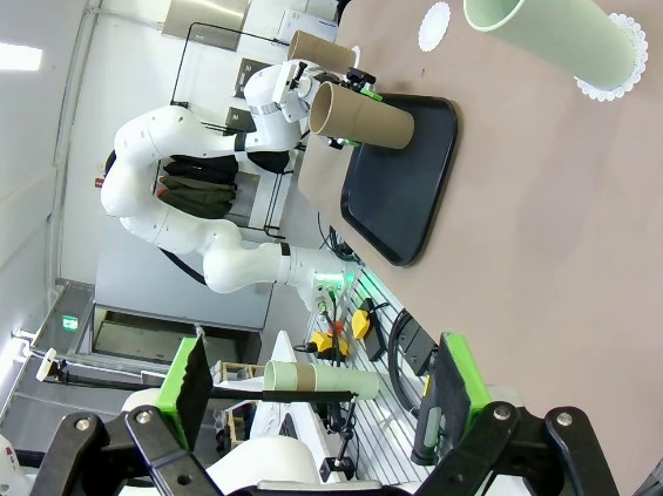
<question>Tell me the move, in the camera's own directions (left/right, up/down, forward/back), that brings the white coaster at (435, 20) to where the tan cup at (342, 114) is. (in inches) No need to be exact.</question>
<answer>left: 7 in, down: 7 in, back: 1 in</answer>
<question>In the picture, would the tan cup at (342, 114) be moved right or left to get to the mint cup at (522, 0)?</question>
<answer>right</answer>
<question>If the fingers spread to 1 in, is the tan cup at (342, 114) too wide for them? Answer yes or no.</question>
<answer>yes</answer>
